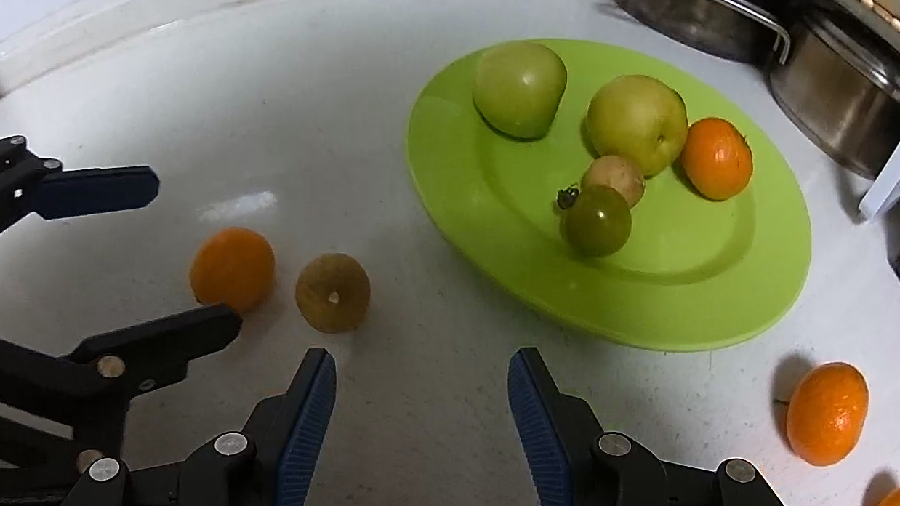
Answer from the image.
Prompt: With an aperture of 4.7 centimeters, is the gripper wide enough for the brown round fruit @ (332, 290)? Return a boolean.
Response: true

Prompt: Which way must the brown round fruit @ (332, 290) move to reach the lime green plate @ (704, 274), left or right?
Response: right

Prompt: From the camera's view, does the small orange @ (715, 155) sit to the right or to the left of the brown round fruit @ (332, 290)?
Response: right

